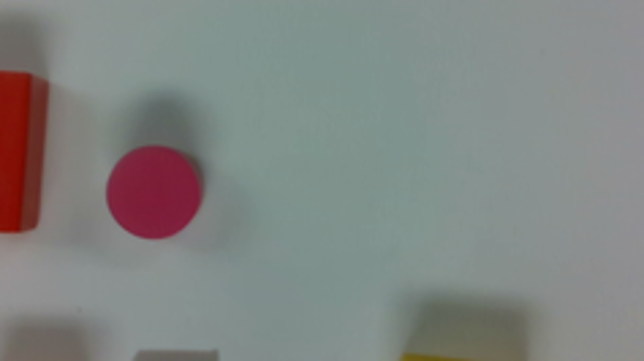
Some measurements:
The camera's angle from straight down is 3°.
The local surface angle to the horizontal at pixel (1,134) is 2°.
